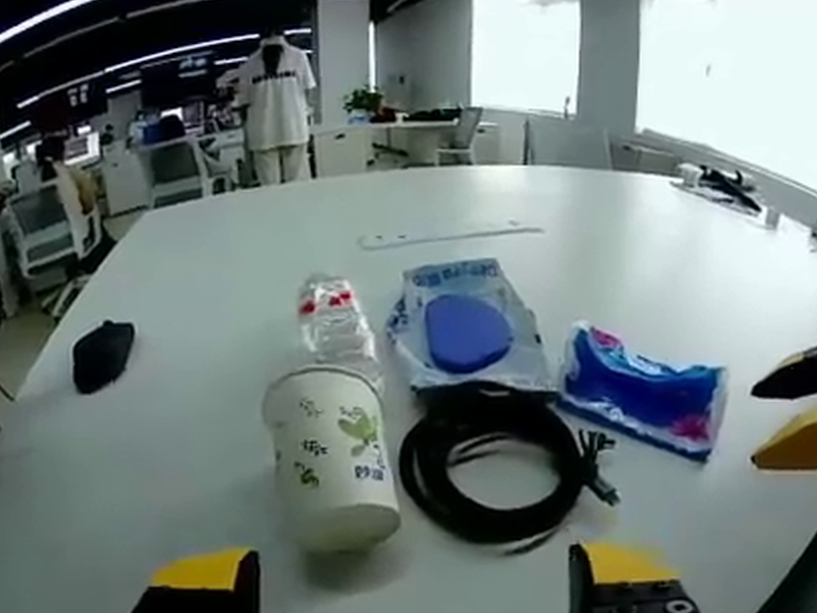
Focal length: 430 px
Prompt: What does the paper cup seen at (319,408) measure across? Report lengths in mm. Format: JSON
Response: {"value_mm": 55}

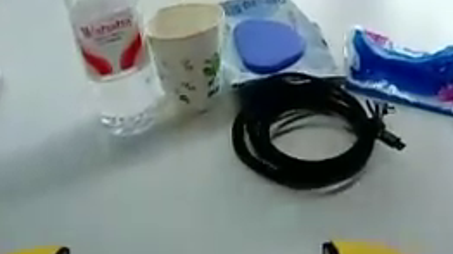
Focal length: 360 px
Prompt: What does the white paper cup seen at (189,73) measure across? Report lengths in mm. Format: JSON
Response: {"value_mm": 54}

